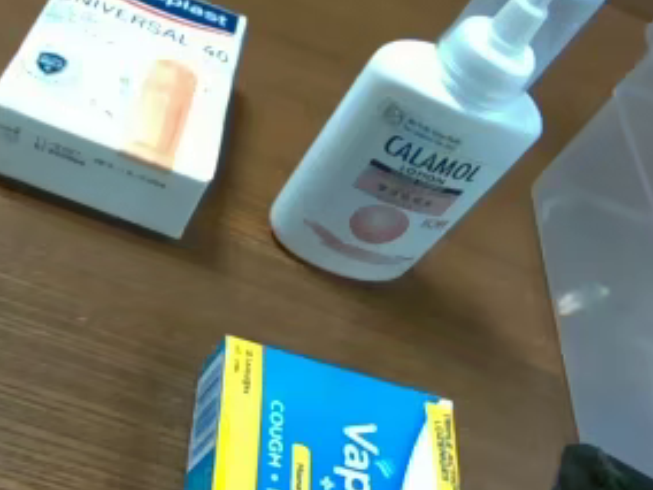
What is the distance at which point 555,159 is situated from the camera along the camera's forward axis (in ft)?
1.30

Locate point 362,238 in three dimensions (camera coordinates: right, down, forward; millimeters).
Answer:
(12, -3, 289)

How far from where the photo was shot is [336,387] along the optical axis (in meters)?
0.24

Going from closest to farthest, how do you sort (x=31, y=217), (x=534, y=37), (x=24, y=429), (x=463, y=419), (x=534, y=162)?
(x=24, y=429) < (x=534, y=37) < (x=31, y=217) < (x=463, y=419) < (x=534, y=162)

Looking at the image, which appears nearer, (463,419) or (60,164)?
(60,164)

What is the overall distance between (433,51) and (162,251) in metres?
0.12

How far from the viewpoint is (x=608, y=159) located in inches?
13.91

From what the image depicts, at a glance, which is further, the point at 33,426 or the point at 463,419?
the point at 463,419

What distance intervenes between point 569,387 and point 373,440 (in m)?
0.13

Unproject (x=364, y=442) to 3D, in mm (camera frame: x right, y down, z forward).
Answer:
(10, 59, 230)

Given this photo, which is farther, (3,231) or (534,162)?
(534,162)

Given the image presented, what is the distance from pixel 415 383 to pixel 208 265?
90 millimetres

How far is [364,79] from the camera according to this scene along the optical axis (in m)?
0.25

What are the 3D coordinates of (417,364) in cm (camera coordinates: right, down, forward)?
(3.3, 4.6, 30.0)

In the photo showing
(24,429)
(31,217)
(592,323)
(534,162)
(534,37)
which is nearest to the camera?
(24,429)

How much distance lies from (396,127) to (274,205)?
0.251 feet

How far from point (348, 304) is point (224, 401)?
3.76 inches

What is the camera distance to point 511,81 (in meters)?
0.24

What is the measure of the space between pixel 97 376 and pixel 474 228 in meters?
0.20

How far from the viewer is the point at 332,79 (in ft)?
1.30

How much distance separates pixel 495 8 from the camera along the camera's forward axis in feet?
0.76

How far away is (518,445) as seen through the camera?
30.0 cm

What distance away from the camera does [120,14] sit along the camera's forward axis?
0.931 ft
